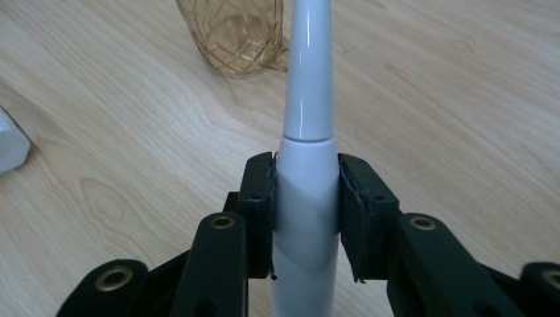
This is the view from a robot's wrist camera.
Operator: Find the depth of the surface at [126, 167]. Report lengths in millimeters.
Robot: 212 millimeters
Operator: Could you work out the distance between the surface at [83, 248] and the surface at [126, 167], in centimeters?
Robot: 6.1 centimeters
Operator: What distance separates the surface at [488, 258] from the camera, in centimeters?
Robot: 18.2 centimeters
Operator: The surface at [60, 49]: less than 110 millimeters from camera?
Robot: no
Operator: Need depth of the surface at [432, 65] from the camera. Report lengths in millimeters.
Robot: 236 millimeters
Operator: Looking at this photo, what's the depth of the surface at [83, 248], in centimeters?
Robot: 19.2 centimeters
